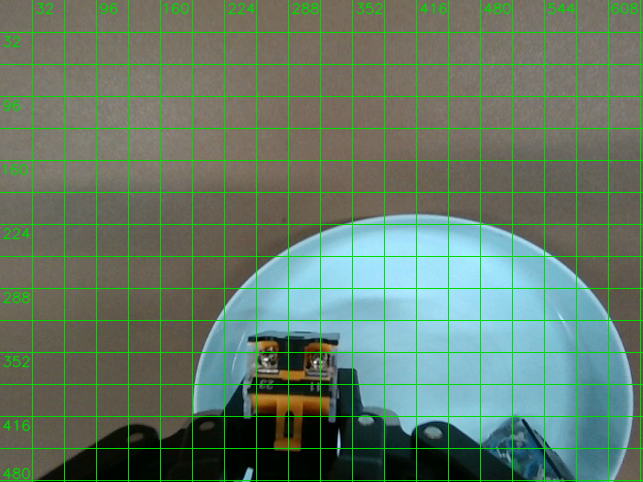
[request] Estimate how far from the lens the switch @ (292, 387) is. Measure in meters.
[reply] ~0.117 meters
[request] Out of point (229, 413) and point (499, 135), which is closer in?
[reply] point (229, 413)
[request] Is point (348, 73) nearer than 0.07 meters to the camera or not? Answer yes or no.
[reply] no
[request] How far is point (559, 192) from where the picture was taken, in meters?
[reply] ~0.158 meters
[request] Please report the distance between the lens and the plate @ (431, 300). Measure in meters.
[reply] ~0.171 meters
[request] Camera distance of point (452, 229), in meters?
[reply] ~0.156 meters
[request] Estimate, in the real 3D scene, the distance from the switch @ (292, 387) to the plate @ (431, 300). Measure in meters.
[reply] ~0.080 meters
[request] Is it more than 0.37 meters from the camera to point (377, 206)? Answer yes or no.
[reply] no
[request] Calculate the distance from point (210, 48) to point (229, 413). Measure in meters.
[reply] ~0.137 meters
